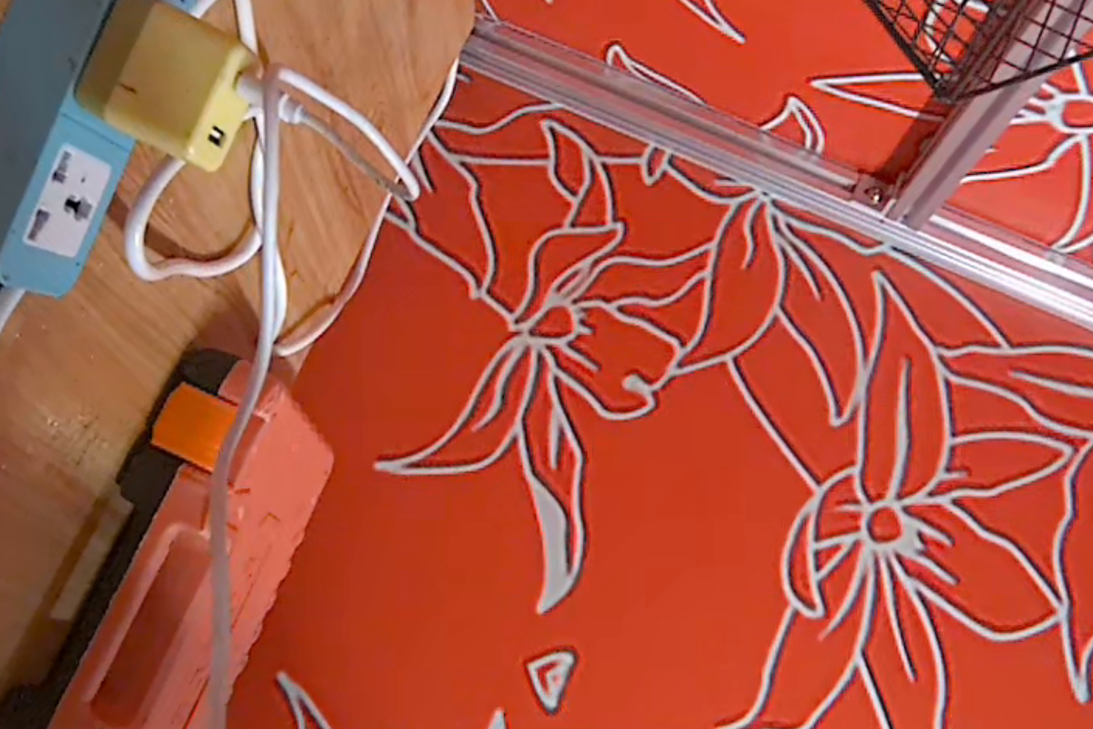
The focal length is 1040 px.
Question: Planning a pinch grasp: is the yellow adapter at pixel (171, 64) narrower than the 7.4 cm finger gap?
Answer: yes

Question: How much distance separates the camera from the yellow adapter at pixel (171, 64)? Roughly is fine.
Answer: 33 cm

